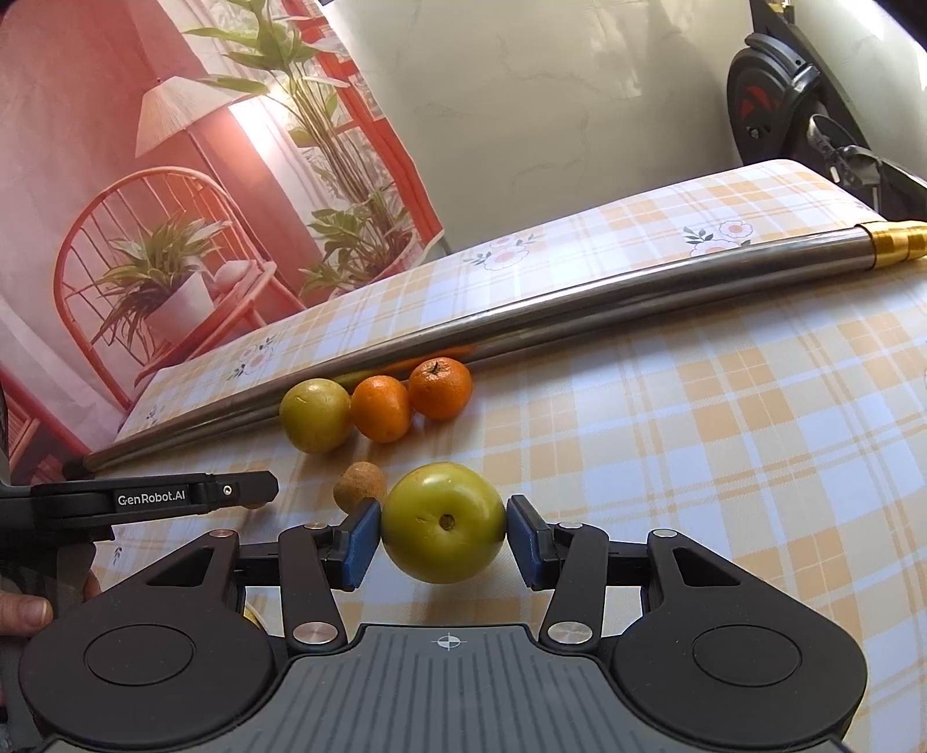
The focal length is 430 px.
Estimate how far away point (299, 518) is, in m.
0.246
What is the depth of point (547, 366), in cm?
23.9
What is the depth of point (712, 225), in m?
0.259
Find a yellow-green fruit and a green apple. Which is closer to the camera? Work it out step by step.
Yellow-green fruit: at (317, 406), depth ≈ 24.9 cm
Green apple: at (442, 521), depth ≈ 12.9 cm
Depths: 12.9 < 24.9
Answer: green apple
